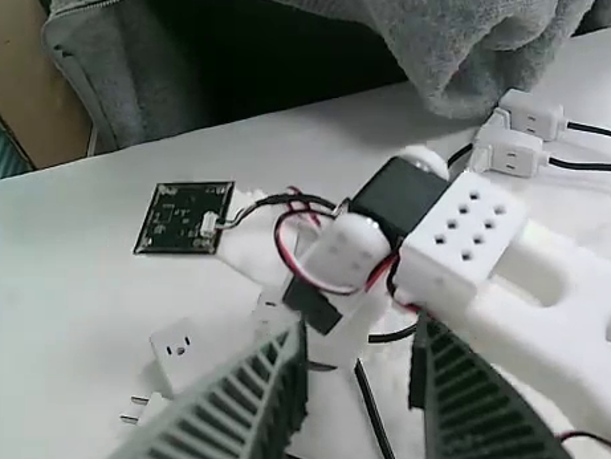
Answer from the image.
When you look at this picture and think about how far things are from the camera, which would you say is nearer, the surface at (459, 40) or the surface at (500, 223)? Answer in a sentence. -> Pretty sure it's the surface at (500, 223).
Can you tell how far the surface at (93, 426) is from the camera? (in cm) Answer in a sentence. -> It's roughly 35.5 centimeters from the lens.
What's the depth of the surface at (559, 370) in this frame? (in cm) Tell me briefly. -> About 19.0 centimeters from the camera.
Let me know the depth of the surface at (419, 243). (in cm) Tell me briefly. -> Approximately 20.4 centimeters.
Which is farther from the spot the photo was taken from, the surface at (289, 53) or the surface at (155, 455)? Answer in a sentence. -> The surface at (289, 53) is more distant.
